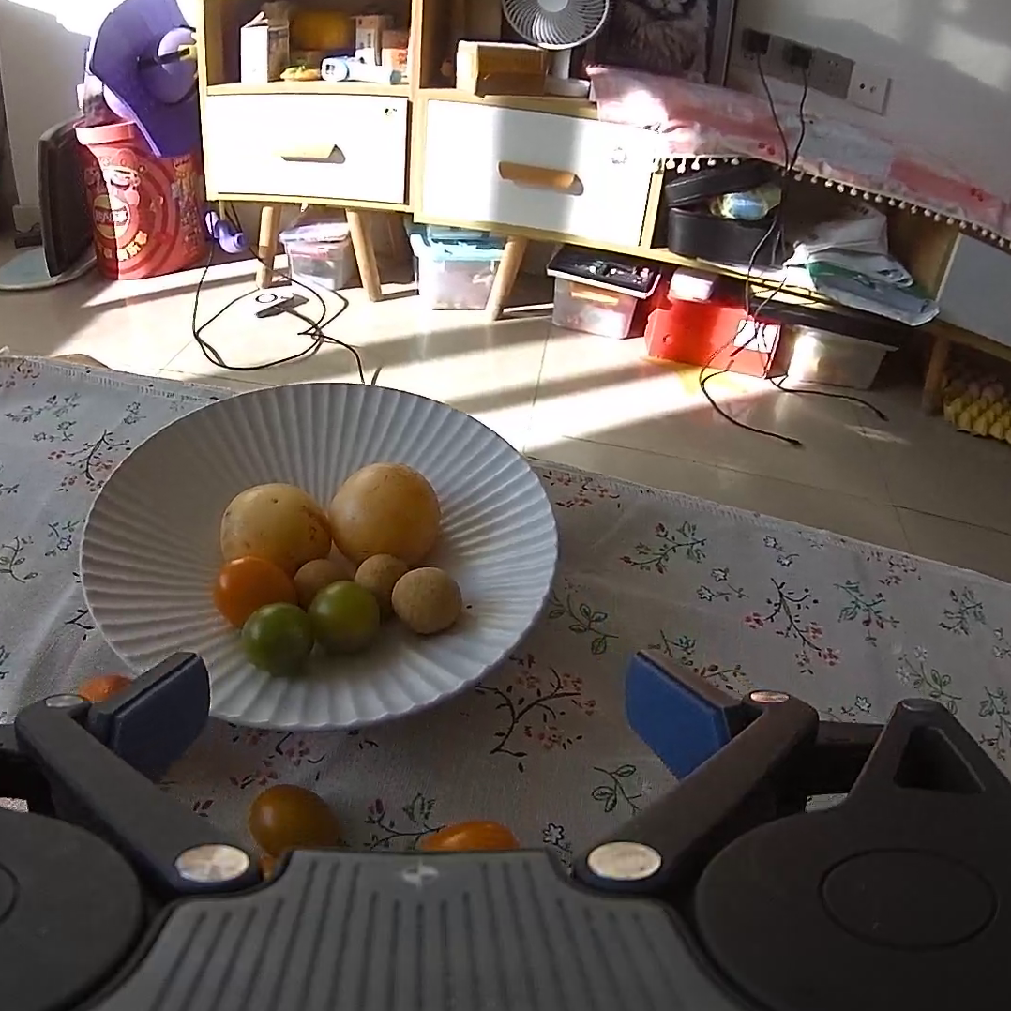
Panning which way, left or right, would be sensible if you want the smooth round orange tomato-like fruit at <248, 581> centred in the shot? -> Left.
If the small round brown fruit at <425, 598> were shoved sideways into the smooth round orange tomato-like fruit at <248, 581>, which side of the small round brown fruit at <425, 598> would take the hit, right or left, as the camera sees it? -> Left.
